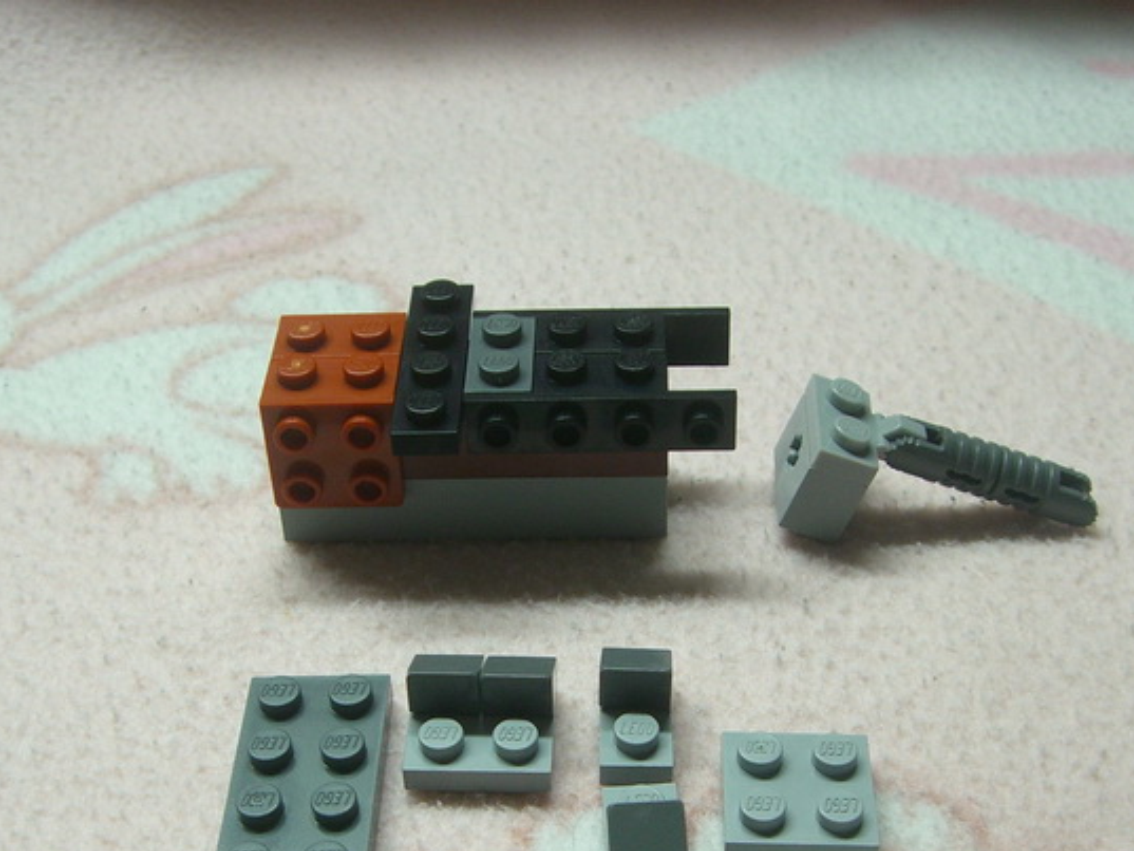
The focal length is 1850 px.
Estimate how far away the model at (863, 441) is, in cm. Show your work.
Opposite edges: (794, 406), (1091, 526)
Actual span ~ 4.1 cm
Span in pixels = sqrt((1091 - 794)**2 + (526 - 406)**2) = 320 px
Distance from the camera = focal length * actual span / span in pixels = 1850 * 4.1 / 320 = 23.7 cm
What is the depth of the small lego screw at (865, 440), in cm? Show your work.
Opposite edges: (794, 408), (1091, 526)
Actual span ~ 4.1 cm
Span in pixels = sqrt((1091 - 794)**2 + (526 - 408)**2) = 320 px
Distance from the camera = focal length * actual span / span in pixels = 1850 * 4.1 / 320 = 23.7 cm
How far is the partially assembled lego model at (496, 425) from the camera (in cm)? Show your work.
Opposite edges: (259, 413), (736, 407)
Actual span ~ 6.0 cm
Span in pixels = sqrt((736 - 259)**2 + (413 - 407)**2) = 477 px
Distance from the camera = focal length * actual span / span in pixels = 1850 * 6.0 / 477 = 23.3 cm
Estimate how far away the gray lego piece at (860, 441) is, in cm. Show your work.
Opposite edges: (795, 406), (1093, 525)
Actual span ~ 4.1 cm
Span in pixels = sqrt((1093 - 795)**2 + (525 - 406)**2) = 321 px
Distance from the camera = focal length * actual span / span in pixels = 1850 * 4.1 / 321 = 23.6 cm
